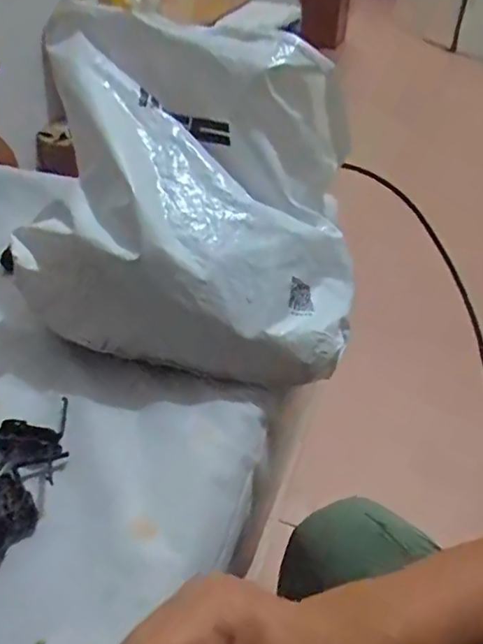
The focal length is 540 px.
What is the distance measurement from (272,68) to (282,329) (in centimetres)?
22.7

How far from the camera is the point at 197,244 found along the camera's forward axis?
0.412 metres

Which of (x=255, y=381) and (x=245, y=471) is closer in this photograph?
(x=245, y=471)

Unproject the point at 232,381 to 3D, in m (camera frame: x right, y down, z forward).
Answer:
(-0.007, 0.049, 0.437)

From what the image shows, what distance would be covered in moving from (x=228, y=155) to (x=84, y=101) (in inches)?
4.95

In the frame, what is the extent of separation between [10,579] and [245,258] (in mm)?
267

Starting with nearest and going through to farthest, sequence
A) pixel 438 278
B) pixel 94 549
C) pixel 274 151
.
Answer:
pixel 94 549
pixel 274 151
pixel 438 278

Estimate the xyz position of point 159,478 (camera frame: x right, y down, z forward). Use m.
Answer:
(-0.057, 0.109, 0.374)

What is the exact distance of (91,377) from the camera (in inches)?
17.52

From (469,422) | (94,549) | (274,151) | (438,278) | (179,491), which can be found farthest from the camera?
(469,422)

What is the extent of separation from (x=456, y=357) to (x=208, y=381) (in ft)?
1.862

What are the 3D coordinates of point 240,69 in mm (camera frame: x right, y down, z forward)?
(-1, -213, 464)

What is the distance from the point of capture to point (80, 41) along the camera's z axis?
478 millimetres

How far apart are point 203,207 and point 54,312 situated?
147 mm

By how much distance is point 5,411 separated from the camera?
406 millimetres

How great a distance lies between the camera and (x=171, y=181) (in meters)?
0.434

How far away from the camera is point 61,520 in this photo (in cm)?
34.5

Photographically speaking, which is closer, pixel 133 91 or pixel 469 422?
pixel 133 91

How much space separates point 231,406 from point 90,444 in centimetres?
10.7

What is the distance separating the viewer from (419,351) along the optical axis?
0.886 metres

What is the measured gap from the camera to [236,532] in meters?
0.362

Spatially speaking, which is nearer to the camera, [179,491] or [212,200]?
[179,491]

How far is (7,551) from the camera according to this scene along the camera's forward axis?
32.7cm
